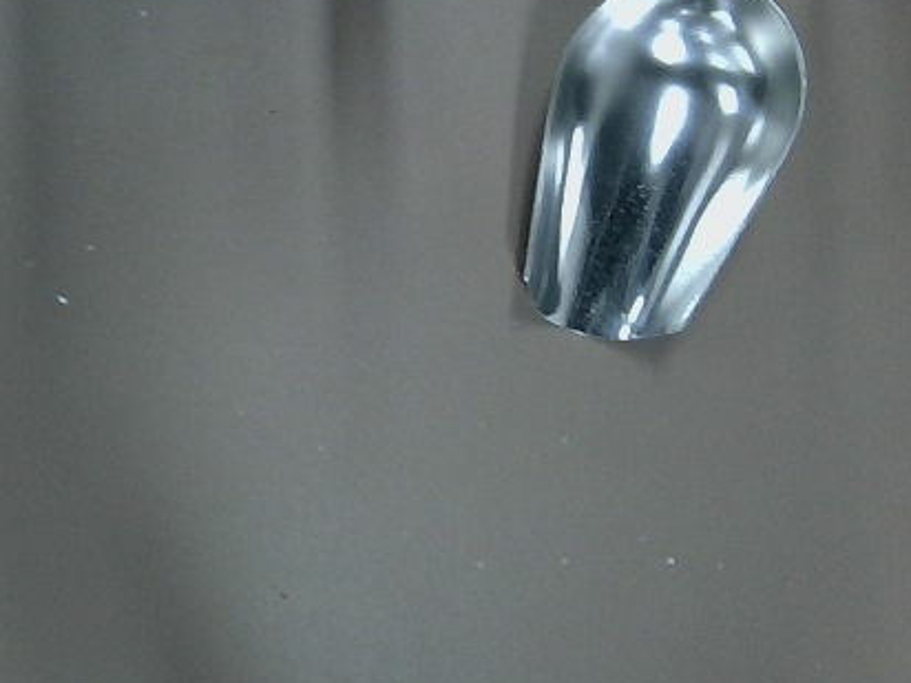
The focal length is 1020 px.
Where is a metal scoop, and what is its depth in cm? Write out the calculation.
Pixel: (679, 87)
Edge pixels: (595, 11), (803, 80)
Size in the image = √((803 − 595)² + (80 − 11)²) = 219 px
Actual size ≈ 8.6 cm
Distance = focal length × actual size / size in the image = 1020 × 8.6 / 219 = 40.1 cm
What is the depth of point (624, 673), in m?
0.430
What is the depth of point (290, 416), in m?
0.413
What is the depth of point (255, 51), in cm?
41.1
